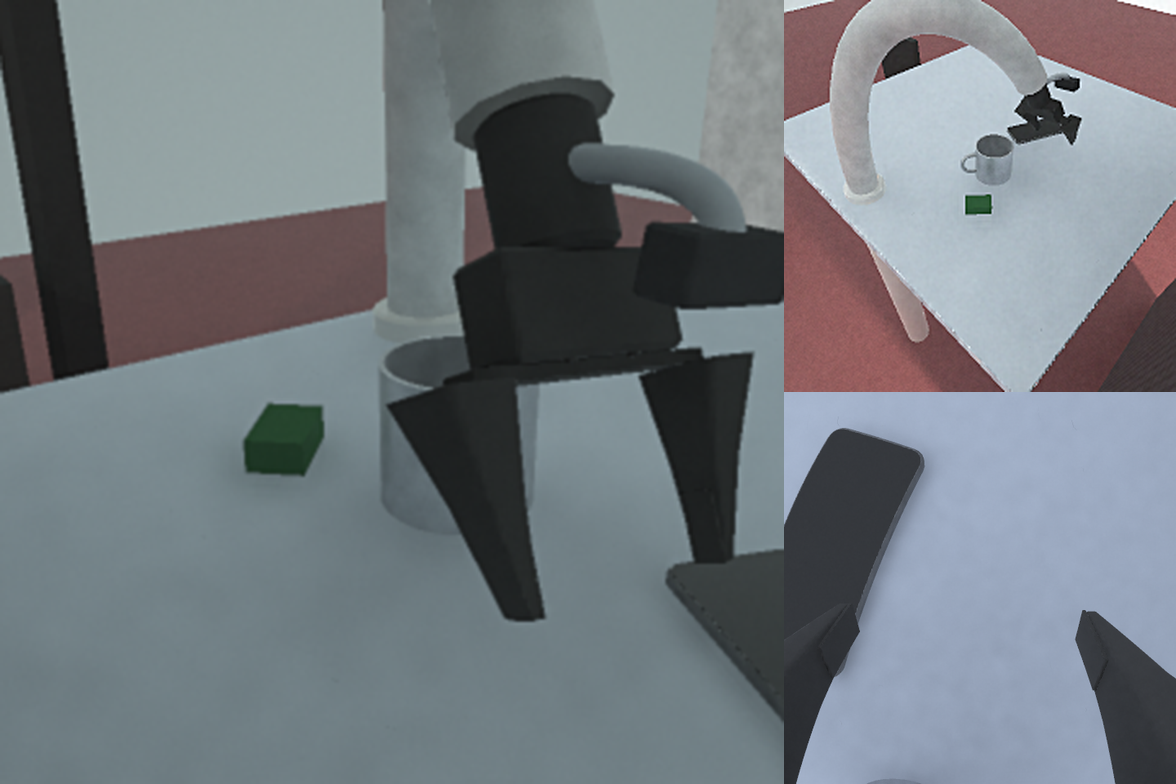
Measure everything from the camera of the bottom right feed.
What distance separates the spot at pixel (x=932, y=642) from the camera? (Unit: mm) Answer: 164 mm.
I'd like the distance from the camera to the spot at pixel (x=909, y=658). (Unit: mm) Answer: 163 mm.
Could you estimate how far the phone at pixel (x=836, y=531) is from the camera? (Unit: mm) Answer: 149 mm.
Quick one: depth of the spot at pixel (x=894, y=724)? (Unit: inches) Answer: 6.4 in.
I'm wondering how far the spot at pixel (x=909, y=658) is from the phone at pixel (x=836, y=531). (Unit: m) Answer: 0.088 m.
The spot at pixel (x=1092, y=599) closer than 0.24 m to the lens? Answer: Yes.
